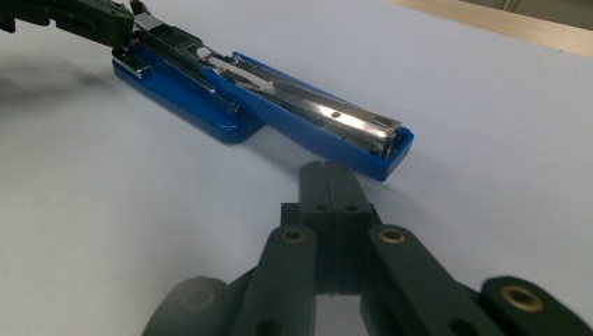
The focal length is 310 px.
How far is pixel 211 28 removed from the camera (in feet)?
0.858

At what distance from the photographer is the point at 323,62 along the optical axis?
0.223m

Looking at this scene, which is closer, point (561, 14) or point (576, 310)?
point (576, 310)

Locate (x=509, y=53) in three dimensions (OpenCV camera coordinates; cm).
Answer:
(15.9, -8.4, 22.4)

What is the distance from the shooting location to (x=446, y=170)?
15.7 centimetres

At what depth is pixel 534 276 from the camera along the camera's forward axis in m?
0.121

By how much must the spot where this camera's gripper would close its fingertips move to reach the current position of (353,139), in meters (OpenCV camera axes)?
(0.014, -0.018, 0.011)

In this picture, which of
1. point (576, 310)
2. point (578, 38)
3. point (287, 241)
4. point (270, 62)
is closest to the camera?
point (287, 241)

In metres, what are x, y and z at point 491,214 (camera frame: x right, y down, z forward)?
(0.090, 0.022, 0.140)

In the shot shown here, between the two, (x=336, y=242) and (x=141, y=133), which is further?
(x=141, y=133)

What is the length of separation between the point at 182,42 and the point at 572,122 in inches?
9.32

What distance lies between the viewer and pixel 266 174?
0.519 ft

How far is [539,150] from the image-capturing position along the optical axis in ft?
0.537

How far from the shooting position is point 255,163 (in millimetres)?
163

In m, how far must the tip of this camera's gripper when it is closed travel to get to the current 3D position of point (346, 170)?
0.014

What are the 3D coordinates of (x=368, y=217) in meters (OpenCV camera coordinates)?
(0.018, 0.013, 0.077)

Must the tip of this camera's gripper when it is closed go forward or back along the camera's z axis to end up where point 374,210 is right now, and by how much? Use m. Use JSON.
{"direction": "back", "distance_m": 0.030}

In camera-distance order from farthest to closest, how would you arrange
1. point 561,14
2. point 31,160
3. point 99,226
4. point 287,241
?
point 561,14 → point 31,160 → point 99,226 → point 287,241

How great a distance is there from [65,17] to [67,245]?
5.44 inches

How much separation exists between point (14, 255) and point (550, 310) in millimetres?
188

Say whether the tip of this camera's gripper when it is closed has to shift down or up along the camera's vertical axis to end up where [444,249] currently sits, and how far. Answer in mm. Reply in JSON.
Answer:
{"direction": "down", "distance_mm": 29}

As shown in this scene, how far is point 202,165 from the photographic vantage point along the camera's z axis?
0.163 meters

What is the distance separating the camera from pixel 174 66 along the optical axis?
0.185 m

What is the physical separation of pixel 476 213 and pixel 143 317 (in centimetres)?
14.9

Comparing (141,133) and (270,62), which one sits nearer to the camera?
(141,133)

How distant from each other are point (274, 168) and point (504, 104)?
0.489 feet
